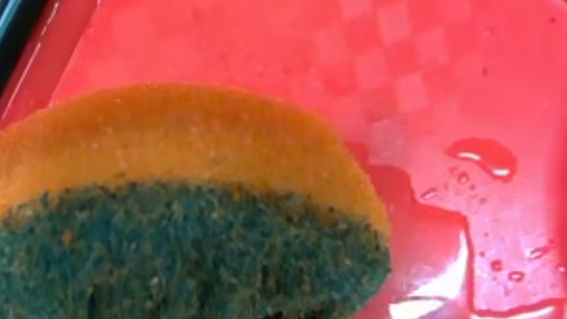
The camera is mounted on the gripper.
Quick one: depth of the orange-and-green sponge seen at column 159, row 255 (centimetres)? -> 6.5 cm
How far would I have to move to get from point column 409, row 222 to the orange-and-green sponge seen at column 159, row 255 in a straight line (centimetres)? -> 18.3 cm
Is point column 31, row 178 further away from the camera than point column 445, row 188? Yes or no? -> no
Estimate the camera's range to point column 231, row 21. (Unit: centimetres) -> 20.3 cm
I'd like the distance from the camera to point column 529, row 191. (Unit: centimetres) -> 25.5 cm
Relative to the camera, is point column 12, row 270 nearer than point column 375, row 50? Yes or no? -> yes
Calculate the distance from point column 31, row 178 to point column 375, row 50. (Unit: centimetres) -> 17.6 cm
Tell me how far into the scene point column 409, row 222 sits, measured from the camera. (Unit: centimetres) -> 23.8 cm
